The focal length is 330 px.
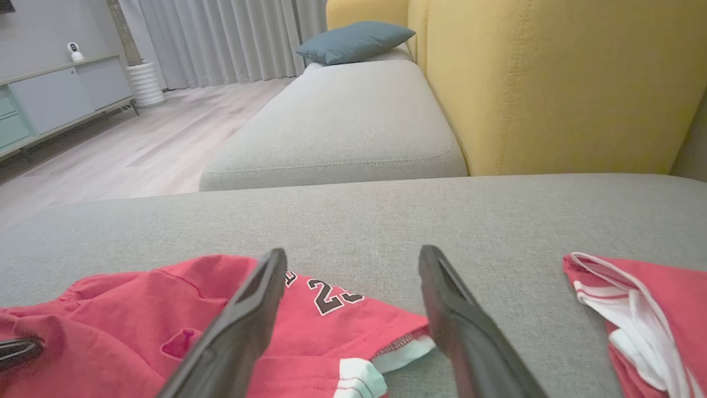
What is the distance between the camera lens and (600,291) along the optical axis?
0.234 meters

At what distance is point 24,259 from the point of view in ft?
1.264

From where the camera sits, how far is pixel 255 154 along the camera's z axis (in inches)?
27.25

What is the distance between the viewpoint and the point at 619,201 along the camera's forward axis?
0.365 metres

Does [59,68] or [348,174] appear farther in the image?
[59,68]

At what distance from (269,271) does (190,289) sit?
0.497 ft

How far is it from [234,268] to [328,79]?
111.1 cm

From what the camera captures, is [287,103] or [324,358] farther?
[287,103]

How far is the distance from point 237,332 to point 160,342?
6.10 inches

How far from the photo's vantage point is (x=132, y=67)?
9.694 feet

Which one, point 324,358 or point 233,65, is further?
point 233,65

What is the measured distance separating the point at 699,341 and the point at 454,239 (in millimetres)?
179

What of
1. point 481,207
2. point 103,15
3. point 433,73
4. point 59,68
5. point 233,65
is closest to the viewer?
point 481,207

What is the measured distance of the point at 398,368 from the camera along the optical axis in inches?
8.17

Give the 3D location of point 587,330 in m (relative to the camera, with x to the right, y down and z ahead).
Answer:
(0.163, 0.091, 0.219)

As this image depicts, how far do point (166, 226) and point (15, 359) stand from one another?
25.2 centimetres

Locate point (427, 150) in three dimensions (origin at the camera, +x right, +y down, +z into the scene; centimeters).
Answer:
(14.3, -9.2, 64.8)

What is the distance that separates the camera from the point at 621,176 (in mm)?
437

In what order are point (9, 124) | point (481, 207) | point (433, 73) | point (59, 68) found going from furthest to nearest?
1. point (59, 68)
2. point (9, 124)
3. point (433, 73)
4. point (481, 207)

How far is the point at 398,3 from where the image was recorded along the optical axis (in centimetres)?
254.1

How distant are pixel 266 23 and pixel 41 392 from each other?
3903 millimetres

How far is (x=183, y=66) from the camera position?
376.5cm

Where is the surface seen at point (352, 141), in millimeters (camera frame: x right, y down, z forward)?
(-3, -115, 678)
